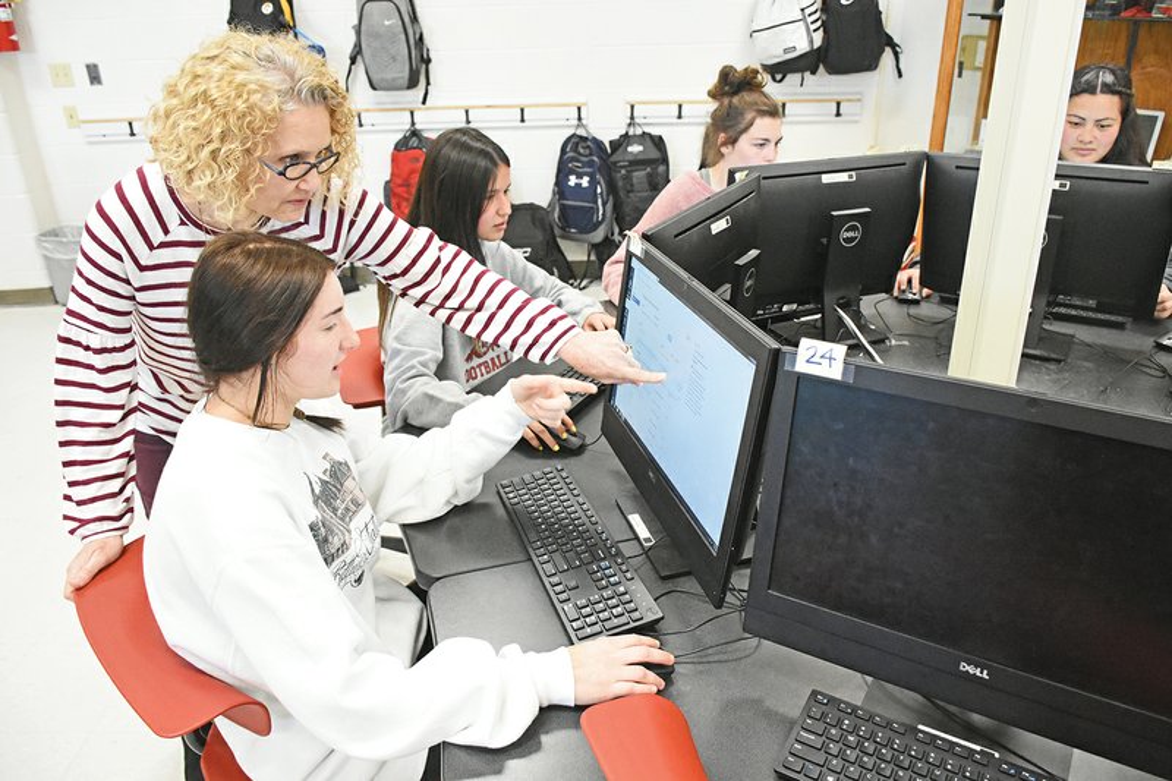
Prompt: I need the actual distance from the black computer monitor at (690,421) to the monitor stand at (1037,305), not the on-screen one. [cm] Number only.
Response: 106.8

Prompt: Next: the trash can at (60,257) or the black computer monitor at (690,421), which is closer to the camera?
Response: black computer monitor

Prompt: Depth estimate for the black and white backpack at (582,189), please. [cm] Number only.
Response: 442.5

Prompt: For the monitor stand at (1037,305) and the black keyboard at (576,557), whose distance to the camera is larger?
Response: monitor stand

